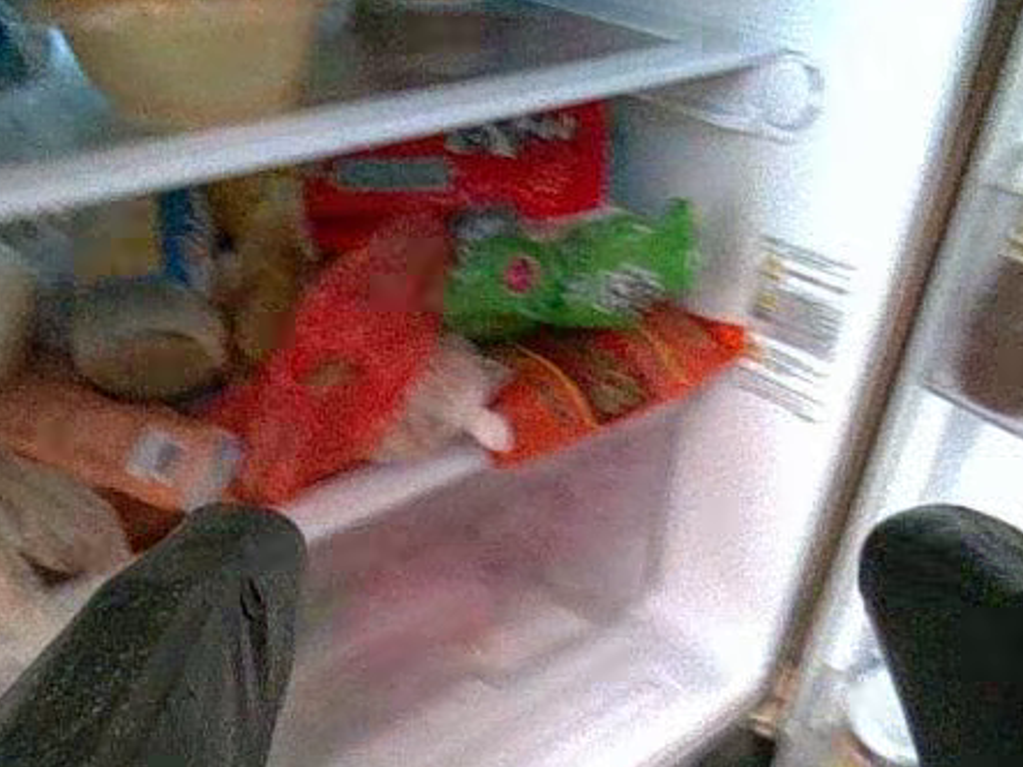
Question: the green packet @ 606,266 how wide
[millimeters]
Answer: 60

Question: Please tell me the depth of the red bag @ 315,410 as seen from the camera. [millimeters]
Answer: 533

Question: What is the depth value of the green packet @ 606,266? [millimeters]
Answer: 574

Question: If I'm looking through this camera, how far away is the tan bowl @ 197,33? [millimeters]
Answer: 377

